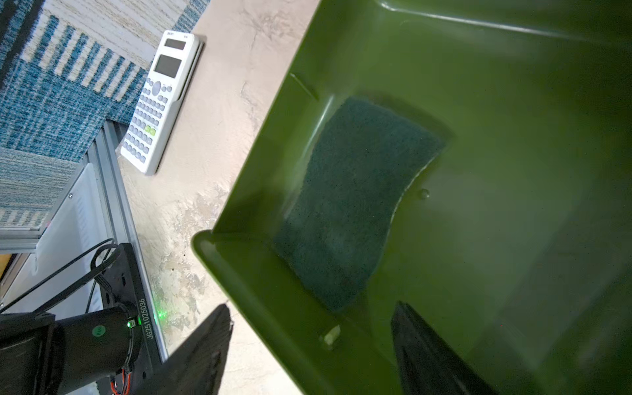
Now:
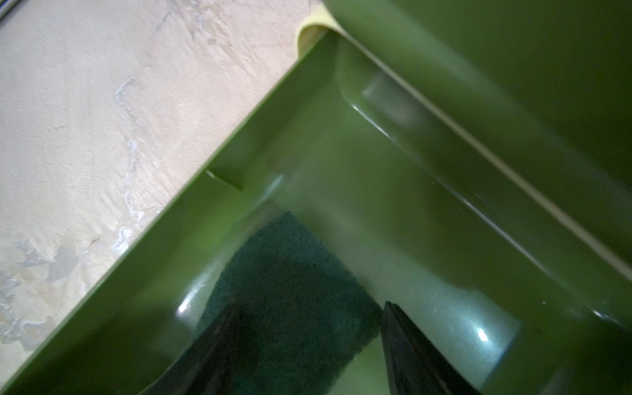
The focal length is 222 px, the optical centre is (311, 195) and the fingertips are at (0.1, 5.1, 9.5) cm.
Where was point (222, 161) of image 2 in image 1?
[297, 69]
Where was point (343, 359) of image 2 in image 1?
[403, 174]
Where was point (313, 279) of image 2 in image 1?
[372, 128]
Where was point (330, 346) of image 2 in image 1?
[392, 168]
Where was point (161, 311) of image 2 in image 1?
[281, 194]
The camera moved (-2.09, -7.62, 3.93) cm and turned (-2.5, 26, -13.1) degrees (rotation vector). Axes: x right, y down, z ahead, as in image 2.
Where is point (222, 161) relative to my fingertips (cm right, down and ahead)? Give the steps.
Match in image 1: (297, 69)
Lens distortion: small, but non-square pixels can throw off triangulation
Depth ≈ 9.0 cm
Right of the camera = (x - centre x) · depth / focal length = (222 - 311) · 9.0 / 222 = -3.6 cm
Down from the camera = (y - centre y) · depth / focal length = (161 - 195) · 9.0 / 222 = -1.4 cm
From the fingertips = (right, down, depth) - fingertips = (-3.6, -1.4, 9.0) - (0.1, 5.1, 9.5) = (-3.7, -6.5, -0.5) cm
If I closed now, would that point be between the fingertips? no
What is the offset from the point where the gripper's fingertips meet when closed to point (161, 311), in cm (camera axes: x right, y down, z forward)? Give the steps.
Match in image 1: (281, 194)
Lens distortion: small
With the camera's turn undone = (281, 194) rotated by (2.5, -26, 13.1) degrees = (166, 162)
Disparity in y = 162 - 311 = -149 px
Pixels from centre = 162 - 195 = -33 px
Depth = (focal length · move down - pixels from centre · move ahead) / disparity = (222 · (-7.62) - (-33) · 3.93) / (-149) = (-1691.64 - (-129.69)) / (-149) = -1561.95 / (-149) = 10.5 cm
Right of the camera ≈ -7.1 cm
Down from the camera ≈ 5.1 cm
From the fingertips = (right, down, depth) - fingertips = (-7.1, 5.1, 10.5) - (0.1, 5.1, 9.5) = (-7.2, 0.0, 1.0) cm
If I closed now, would that point be between the fingertips? no
